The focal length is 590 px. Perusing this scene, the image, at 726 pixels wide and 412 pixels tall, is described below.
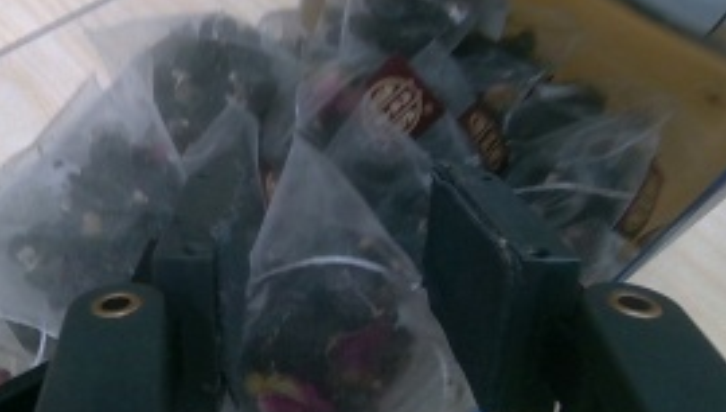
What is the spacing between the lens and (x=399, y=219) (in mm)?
134

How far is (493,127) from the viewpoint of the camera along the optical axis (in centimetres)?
15.6

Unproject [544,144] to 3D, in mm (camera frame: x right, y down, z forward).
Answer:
(45, -16, 153)

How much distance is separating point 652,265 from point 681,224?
99 millimetres

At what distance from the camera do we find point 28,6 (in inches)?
8.58

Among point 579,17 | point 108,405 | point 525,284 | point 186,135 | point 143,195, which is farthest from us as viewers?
point 579,17

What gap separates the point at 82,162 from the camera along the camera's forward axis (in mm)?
105

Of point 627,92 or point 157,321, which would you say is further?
point 627,92

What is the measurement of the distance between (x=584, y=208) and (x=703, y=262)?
10.3 cm

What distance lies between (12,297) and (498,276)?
7.9 cm

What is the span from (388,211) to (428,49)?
0.151 feet

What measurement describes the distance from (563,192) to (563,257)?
0.253ft

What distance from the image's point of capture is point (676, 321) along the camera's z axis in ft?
0.23

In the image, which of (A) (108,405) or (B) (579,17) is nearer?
(A) (108,405)

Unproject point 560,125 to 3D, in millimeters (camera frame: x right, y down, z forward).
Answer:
(49, -20, 152)

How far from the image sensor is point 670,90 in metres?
0.14

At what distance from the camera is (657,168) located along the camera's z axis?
0.15 meters

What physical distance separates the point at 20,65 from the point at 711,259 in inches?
10.23

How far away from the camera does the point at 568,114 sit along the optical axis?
0.501 feet

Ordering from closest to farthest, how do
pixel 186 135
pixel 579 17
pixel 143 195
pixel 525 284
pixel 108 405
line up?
pixel 108 405, pixel 525 284, pixel 143 195, pixel 186 135, pixel 579 17

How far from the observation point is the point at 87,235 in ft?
0.34

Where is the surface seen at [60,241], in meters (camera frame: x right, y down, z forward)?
(-0.057, 0.007, 0.104)
